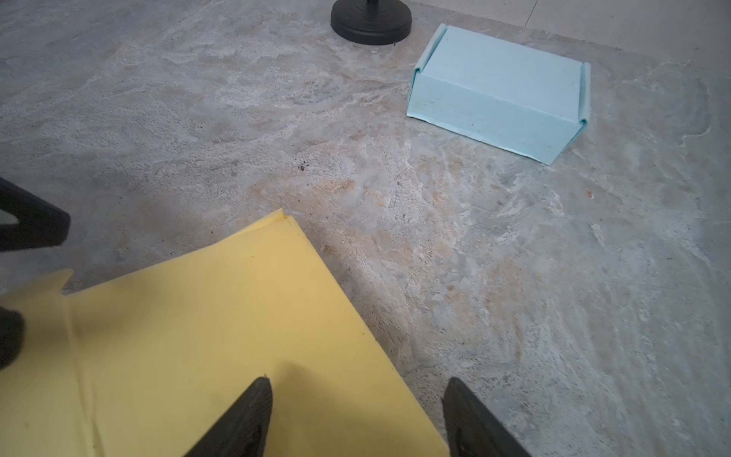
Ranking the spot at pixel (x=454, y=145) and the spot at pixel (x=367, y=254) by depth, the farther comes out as the spot at pixel (x=454, y=145).
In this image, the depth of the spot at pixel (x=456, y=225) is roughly 213 millimetres.
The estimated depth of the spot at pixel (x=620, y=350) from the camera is 171 millimetres.
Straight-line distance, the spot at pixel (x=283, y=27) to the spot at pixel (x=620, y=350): 486 millimetres.
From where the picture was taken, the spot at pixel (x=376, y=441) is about 103 millimetres away.
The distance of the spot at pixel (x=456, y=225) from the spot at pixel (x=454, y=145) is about 92 millimetres.
